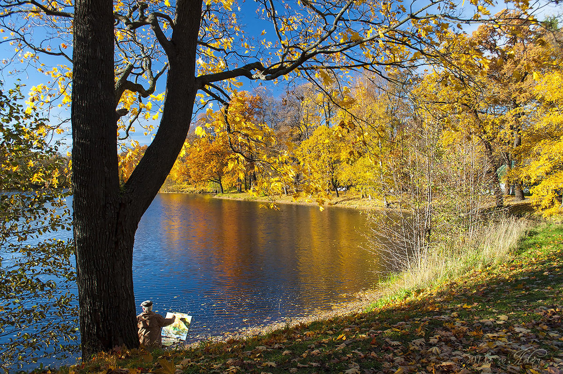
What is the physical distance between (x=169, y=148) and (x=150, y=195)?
1.89ft

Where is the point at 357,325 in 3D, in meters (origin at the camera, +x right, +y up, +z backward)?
(1.05, -1.92, -4.38)

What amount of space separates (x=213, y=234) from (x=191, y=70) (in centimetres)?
1508

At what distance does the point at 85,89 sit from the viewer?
3180 mm

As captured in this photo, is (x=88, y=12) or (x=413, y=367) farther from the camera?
(x=88, y=12)

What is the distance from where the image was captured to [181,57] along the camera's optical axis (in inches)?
139

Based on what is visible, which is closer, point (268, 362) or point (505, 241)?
point (268, 362)

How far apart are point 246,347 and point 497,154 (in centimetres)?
1832

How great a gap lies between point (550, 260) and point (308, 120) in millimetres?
5912

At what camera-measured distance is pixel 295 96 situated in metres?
5.07

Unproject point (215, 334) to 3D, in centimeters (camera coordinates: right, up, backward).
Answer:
(-145, -323, -689)

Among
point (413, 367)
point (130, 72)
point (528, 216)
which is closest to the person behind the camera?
point (413, 367)

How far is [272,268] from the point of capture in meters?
11.7

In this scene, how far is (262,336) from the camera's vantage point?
4684mm

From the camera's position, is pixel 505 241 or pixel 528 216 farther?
pixel 528 216

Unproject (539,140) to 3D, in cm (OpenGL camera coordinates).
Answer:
(1233, 222, -1505)

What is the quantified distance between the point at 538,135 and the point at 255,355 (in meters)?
17.9

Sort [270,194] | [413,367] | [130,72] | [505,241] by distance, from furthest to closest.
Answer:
1. [505,241]
2. [270,194]
3. [130,72]
4. [413,367]

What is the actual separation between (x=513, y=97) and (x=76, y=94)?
1898 centimetres

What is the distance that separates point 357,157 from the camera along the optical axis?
14.2ft

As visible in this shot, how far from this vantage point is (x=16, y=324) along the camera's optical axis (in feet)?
16.0

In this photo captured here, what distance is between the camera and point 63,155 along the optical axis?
5289 mm

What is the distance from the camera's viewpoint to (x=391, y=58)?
3.95m
